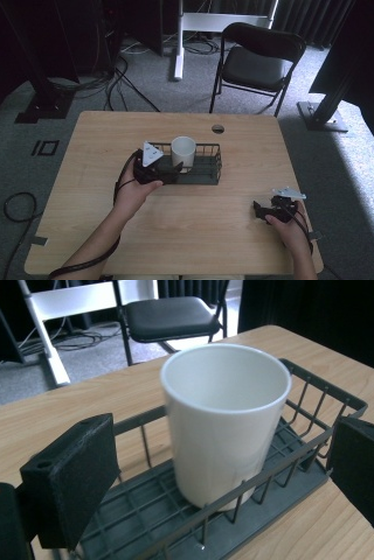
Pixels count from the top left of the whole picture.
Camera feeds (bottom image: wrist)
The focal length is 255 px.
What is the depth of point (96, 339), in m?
1.85
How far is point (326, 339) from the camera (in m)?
1.34
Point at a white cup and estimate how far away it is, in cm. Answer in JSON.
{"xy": [226, 420], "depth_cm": 12.1}
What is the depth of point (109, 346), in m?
1.77
